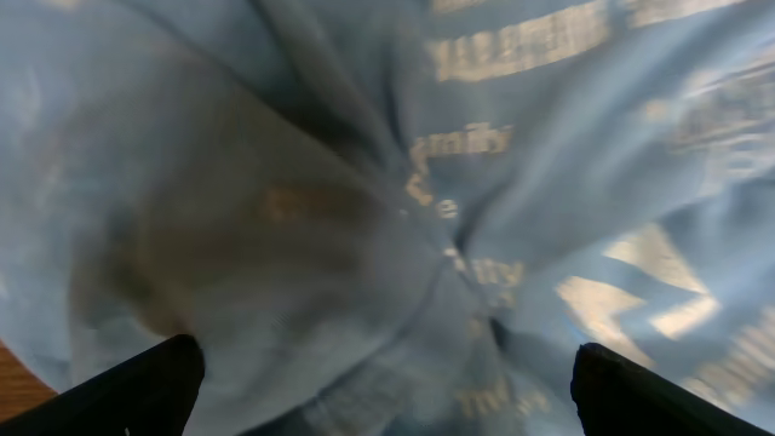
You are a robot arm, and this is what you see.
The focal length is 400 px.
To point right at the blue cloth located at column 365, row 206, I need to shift 0.006 m left and 0.025 m up.
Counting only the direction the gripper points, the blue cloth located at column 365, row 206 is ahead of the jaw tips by 0.034 m.
